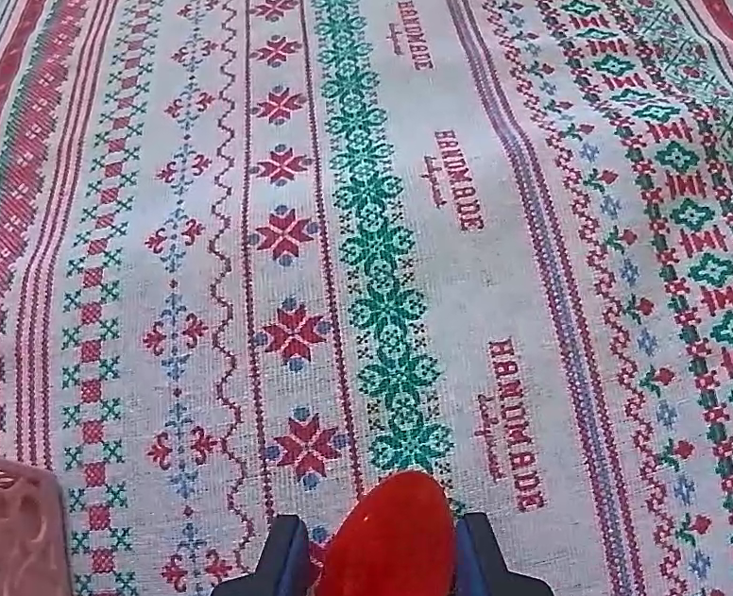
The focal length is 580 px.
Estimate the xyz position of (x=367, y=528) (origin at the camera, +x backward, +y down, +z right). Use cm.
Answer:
(-11.6, 4.8, 0.0)

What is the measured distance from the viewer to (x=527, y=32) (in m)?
0.194

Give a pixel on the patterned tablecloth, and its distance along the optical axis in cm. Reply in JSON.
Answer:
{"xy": [381, 144], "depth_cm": 17.3}

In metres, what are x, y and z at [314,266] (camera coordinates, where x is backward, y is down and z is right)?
(-0.152, -0.008, -0.014)

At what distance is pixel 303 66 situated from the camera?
19.3 centimetres

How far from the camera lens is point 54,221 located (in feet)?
0.575

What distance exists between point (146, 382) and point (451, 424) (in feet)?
0.259

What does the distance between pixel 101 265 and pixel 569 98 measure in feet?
0.510

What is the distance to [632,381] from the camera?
133 millimetres

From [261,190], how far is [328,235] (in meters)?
0.028

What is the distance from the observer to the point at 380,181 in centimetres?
16.0

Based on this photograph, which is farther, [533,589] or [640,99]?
[640,99]

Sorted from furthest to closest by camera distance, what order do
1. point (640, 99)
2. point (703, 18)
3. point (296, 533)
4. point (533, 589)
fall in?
point (703, 18), point (640, 99), point (296, 533), point (533, 589)

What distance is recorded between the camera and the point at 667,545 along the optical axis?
11.6 cm

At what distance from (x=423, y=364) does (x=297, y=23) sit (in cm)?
14.4

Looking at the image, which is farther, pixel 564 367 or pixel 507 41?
pixel 507 41

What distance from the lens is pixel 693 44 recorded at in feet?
0.606

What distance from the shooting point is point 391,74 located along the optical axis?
0.186 metres

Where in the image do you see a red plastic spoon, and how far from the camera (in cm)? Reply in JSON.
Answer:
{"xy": [381, 587], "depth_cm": 11.2}
